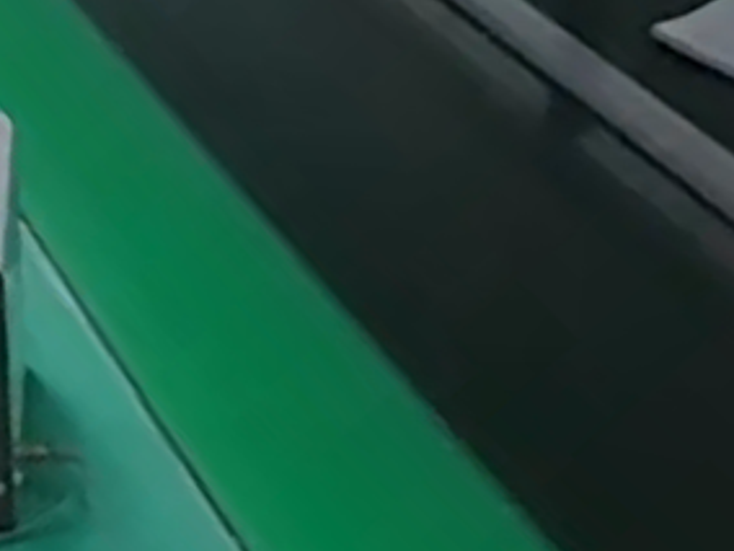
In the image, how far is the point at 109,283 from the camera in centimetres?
161.6

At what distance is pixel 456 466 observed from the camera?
61.62 inches

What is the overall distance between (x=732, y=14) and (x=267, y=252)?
1.653ft

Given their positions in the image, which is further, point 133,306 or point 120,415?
point 133,306

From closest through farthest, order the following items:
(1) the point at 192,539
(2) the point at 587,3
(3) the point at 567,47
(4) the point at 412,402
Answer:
(1) the point at 192,539 → (4) the point at 412,402 → (3) the point at 567,47 → (2) the point at 587,3

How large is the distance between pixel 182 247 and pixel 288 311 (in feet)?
0.403

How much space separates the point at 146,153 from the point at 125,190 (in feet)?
0.133

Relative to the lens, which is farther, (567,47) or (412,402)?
(567,47)

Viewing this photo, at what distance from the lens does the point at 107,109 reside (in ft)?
5.226

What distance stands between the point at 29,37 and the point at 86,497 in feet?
2.887

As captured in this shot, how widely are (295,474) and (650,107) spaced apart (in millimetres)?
547

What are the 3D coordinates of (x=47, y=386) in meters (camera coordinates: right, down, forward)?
(-0.161, 0.056, 0.831)

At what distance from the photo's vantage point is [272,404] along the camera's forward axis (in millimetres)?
1616

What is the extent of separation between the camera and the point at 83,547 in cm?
74.5

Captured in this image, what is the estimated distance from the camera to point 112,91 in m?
1.595

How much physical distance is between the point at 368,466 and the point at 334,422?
0.176 ft

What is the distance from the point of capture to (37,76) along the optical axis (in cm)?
156.7

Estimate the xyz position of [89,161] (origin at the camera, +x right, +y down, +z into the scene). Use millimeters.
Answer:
(-269, -110, 1598)

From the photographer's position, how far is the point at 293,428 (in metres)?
1.612

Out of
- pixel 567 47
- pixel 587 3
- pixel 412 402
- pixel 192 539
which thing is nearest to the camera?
pixel 192 539

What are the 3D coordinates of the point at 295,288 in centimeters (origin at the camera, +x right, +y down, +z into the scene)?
(-7.0, 1.3, 162.5)

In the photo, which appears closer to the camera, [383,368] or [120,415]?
[120,415]

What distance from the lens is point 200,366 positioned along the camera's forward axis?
5.414 ft
